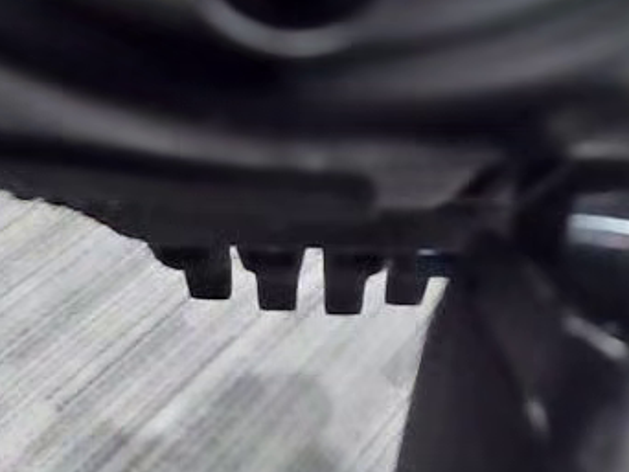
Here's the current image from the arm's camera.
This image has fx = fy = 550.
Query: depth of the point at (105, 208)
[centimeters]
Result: Close to 6.5 centimeters.
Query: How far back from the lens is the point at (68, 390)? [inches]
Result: Roughly 21.8 inches.
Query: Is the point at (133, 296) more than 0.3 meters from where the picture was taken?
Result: Yes.
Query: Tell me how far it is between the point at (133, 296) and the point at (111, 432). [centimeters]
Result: 14.7 centimeters
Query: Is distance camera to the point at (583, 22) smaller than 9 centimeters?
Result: Yes.
